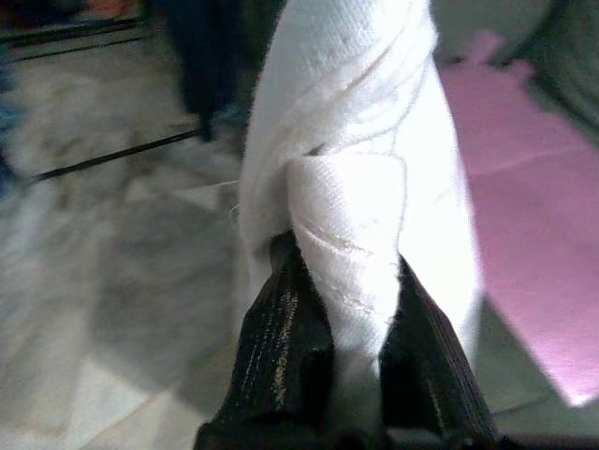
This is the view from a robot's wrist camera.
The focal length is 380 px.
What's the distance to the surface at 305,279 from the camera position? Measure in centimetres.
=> 6.5
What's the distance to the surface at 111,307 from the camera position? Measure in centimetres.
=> 83.0
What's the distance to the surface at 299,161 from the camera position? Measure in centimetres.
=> 6.4
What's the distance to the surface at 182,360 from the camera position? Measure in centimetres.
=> 78.7
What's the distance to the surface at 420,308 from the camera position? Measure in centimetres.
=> 6.1
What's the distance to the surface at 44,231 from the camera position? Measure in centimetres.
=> 92.2
